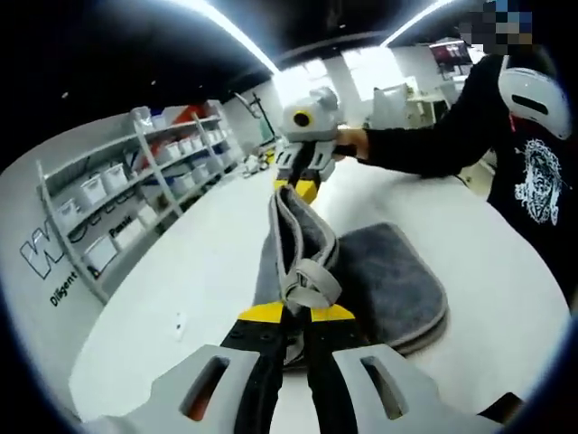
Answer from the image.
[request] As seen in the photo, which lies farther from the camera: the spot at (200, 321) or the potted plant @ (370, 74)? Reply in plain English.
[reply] I can't answer that: there isn't a potted plant in the photo.
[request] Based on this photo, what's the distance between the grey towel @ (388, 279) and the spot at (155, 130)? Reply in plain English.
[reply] Around 3.038 metres.
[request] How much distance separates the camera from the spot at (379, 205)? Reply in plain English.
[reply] Maybe 0.366 metres.
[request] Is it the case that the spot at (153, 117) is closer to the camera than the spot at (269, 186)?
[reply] No
